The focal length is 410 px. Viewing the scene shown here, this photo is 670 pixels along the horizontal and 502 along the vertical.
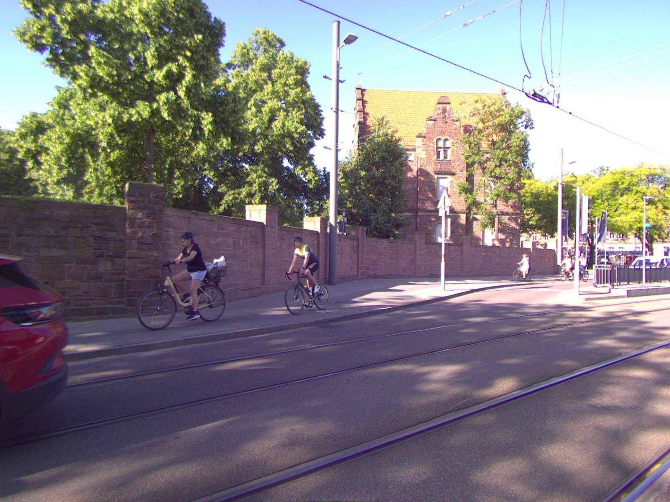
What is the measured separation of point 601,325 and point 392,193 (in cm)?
1831

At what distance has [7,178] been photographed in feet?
201

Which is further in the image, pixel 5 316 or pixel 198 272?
pixel 198 272

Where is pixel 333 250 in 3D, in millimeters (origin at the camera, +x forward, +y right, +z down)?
(17009, -70, -18)

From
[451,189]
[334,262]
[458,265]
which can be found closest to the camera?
[334,262]

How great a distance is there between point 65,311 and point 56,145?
548 inches

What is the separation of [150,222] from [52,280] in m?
5.89

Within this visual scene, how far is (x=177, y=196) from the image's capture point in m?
35.7

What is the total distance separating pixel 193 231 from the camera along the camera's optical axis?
27.6ft

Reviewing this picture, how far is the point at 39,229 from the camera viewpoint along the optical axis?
7.99 meters

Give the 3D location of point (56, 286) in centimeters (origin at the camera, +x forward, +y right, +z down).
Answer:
(339, -228, 28)

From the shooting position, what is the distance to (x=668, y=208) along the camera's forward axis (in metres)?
50.3

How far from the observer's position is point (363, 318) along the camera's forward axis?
964 centimetres

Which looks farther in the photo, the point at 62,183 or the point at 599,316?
the point at 62,183

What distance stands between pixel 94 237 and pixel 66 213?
66 cm

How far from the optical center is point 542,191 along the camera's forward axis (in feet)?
198

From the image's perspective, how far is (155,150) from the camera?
20.0m

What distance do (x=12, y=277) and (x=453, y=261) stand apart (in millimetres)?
25921

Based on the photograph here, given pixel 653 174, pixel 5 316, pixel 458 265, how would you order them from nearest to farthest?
1. pixel 5 316
2. pixel 458 265
3. pixel 653 174

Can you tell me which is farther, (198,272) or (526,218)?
(526,218)

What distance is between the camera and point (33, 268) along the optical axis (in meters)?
3.32

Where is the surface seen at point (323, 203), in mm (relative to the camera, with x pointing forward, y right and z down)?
(28448, -821, -3179)

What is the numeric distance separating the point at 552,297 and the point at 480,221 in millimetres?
28239
